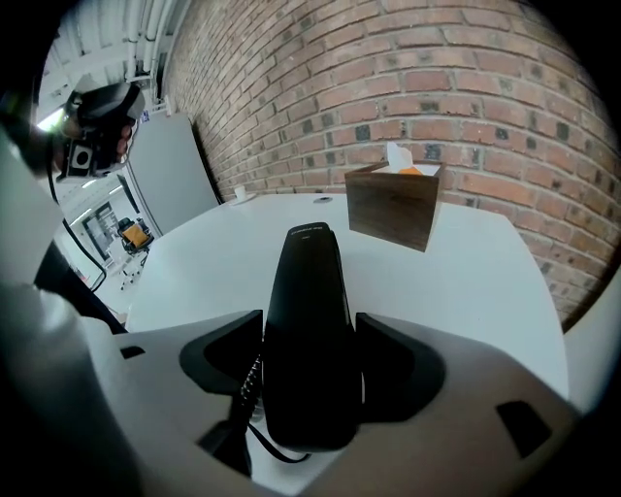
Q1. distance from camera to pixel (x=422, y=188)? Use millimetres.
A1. 135 millimetres

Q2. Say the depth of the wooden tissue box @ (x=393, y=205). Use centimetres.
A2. 17.3 centimetres

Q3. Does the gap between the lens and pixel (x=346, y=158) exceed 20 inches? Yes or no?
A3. no

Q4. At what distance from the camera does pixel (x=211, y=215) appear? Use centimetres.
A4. 68.4 centimetres

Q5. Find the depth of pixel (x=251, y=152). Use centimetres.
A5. 63.4 centimetres

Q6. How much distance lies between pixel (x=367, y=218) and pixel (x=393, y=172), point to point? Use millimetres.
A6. 79 millimetres

